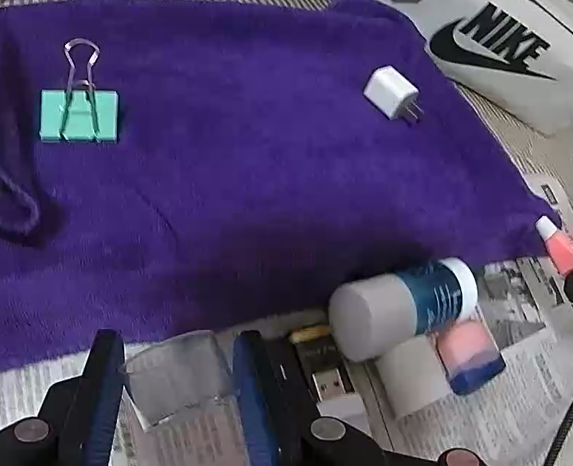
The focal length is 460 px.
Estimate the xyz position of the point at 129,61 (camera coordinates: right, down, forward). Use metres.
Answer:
(-0.099, -0.113, 0.270)

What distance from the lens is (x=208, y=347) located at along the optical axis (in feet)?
0.379

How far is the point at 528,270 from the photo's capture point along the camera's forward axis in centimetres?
30.2

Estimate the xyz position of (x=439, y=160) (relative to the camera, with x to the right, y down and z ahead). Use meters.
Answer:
(0.117, -0.053, 0.326)

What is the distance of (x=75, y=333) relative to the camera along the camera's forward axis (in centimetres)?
15.8

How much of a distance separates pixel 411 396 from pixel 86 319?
14.2cm

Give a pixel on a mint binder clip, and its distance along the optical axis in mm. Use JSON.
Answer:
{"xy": [79, 115], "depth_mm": 217}

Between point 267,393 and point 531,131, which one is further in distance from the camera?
point 531,131

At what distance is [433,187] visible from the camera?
303 mm

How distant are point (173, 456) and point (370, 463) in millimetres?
116

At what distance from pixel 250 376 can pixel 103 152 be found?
169 millimetres

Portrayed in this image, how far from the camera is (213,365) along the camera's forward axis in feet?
0.372

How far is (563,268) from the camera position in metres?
0.223

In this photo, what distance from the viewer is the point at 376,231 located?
0.259 meters

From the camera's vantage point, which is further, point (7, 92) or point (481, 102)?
point (481, 102)

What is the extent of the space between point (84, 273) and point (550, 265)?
12.84 inches

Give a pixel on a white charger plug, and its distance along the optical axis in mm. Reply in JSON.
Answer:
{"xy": [393, 92], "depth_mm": 315}

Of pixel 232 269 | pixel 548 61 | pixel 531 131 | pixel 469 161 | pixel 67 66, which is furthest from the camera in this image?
pixel 531 131

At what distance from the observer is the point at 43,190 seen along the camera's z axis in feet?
0.647
